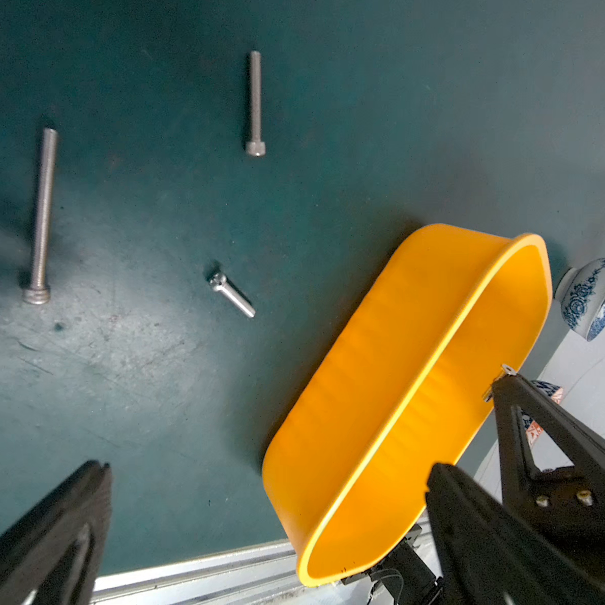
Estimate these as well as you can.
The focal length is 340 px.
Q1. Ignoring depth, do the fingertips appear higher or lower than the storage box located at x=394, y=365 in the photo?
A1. Lower.

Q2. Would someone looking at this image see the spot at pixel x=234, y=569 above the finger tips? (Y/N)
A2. N.

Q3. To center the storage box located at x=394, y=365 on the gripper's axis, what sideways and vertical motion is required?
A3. 6.7cm to the right / 3.0cm down.

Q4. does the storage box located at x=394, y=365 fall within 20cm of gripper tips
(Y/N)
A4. Y.

